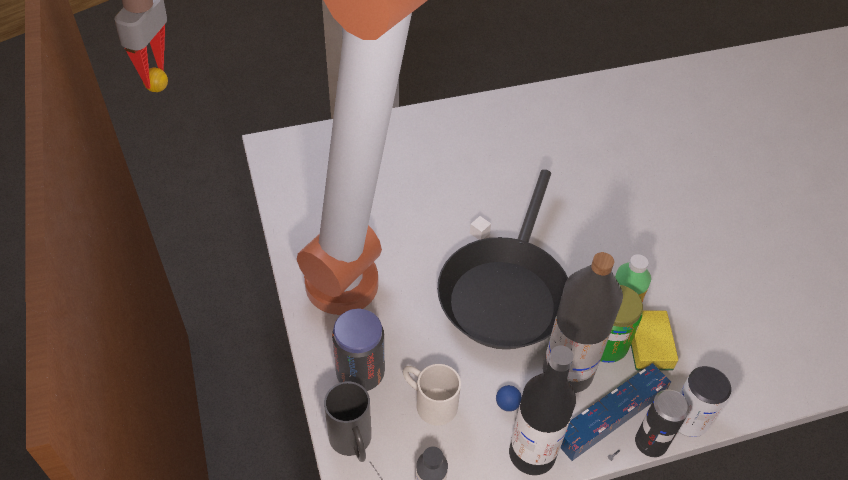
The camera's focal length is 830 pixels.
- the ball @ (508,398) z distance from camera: 1.35 meters
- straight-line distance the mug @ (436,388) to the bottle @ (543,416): 0.28 meters
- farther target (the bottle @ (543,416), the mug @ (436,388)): the mug
